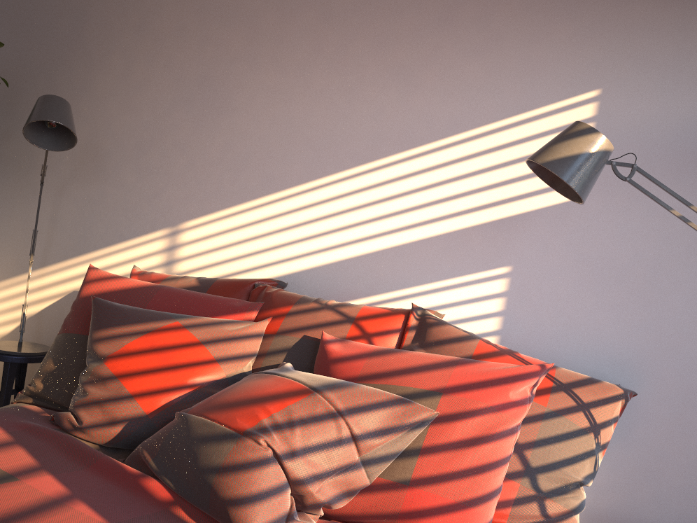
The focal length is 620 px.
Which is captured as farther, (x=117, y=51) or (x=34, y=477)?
(x=117, y=51)

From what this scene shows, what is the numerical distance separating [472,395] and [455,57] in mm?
1359

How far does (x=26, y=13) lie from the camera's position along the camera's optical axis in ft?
11.5

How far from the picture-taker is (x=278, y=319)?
88.1 inches

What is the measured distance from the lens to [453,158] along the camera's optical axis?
236 centimetres

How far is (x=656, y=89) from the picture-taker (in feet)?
6.82

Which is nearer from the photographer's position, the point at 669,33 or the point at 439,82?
the point at 669,33

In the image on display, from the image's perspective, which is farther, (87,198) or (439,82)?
(87,198)

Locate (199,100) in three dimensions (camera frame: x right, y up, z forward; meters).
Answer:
(-0.69, 0.75, 2.92)

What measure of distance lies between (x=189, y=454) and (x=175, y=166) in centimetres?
180

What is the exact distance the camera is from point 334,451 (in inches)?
57.9

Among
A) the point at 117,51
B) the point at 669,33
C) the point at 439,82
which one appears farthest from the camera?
the point at 117,51

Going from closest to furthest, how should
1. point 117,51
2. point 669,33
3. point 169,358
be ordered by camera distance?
point 169,358 → point 669,33 → point 117,51

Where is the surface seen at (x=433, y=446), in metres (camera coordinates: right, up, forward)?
(0.22, -0.47, 1.55)

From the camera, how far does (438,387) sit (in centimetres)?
168

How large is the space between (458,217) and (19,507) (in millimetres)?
1678

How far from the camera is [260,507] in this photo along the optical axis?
131 cm

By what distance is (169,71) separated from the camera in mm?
3011

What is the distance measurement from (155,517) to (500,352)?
3.76ft

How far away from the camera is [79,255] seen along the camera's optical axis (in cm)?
320

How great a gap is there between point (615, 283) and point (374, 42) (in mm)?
1325

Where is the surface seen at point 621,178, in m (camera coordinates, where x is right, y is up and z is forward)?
(0.72, 0.22, 1.64)

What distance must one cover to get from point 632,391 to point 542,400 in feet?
1.22
